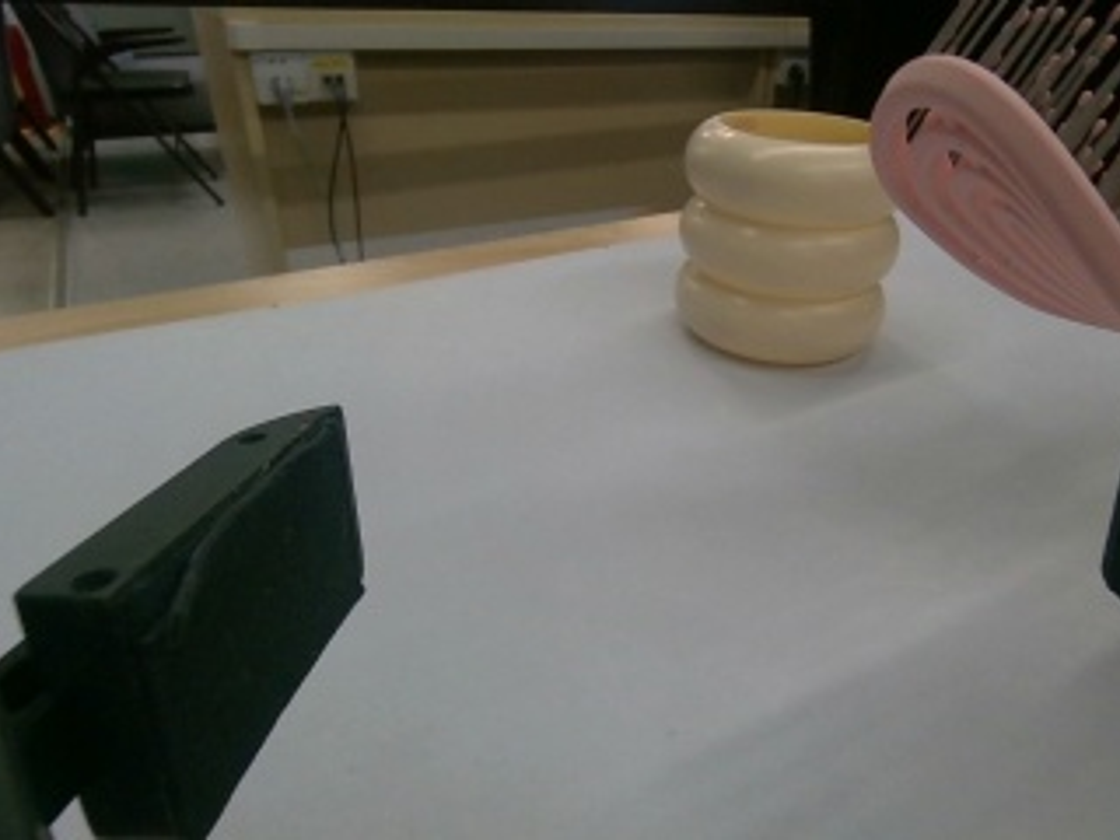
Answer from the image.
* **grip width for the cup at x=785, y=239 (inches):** 4
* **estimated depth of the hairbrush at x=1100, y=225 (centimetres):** 12
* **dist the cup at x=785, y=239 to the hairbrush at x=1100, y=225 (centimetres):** 21
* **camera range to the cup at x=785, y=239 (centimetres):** 32
